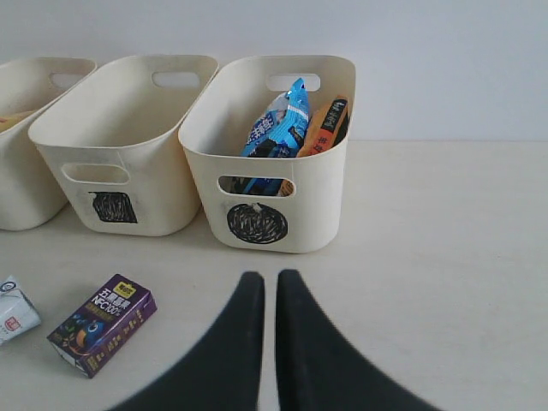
Q: Of the two, point (169, 31) and point (427, 271), which is closest to the camera?
(A) point (427, 271) (B) point (169, 31)
A: (A)
Q: Of the two, point (219, 383) and point (403, 271), which is closest to the camera?
(A) point (219, 383) (B) point (403, 271)
A: (A)
Q: Of the two, point (536, 53) and point (108, 145), which is closest to the camera?
(A) point (536, 53) (B) point (108, 145)
A: (A)
Q: Can you tell how far point (454, 74) is from the camera?
(A) 2198 millimetres (B) 1120 millimetres (C) 570 millimetres (D) 291 millimetres
A: (C)
Q: Distance of point (536, 53) relative to point (108, 145)?
(A) 584 millimetres (B) 404 millimetres
A: (A)
Q: For the log: distance between point (427, 271) and point (169, 31)?
(A) 1646 millimetres (B) 878 millimetres (C) 468 millimetres
A: (C)
